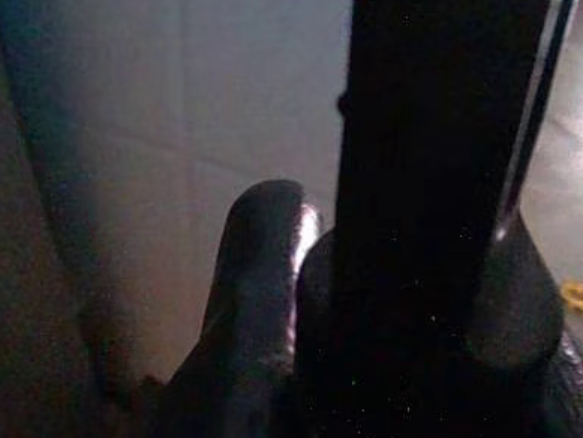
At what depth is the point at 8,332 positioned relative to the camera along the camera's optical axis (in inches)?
20.37

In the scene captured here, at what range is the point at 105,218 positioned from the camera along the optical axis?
629 millimetres

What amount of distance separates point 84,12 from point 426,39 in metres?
0.474

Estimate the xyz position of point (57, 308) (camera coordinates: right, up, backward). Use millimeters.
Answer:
(-214, -82, -576)

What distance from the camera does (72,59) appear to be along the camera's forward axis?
20.47 inches

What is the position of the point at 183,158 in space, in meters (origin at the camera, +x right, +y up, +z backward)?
(-0.091, 0.052, -0.534)

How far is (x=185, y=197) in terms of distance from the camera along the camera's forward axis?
1.844ft

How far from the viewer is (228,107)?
481mm

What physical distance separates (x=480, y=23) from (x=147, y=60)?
1.490 feet

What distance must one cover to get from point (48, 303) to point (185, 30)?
10.83 inches

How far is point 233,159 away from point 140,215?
143 mm

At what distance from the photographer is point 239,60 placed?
451 millimetres

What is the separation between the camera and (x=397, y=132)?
0.067 m

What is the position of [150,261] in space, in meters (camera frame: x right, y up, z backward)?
(-0.144, -0.044, -0.641)

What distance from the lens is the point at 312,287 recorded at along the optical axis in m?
0.062

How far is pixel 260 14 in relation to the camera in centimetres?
42.1

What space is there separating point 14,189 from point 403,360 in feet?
1.541
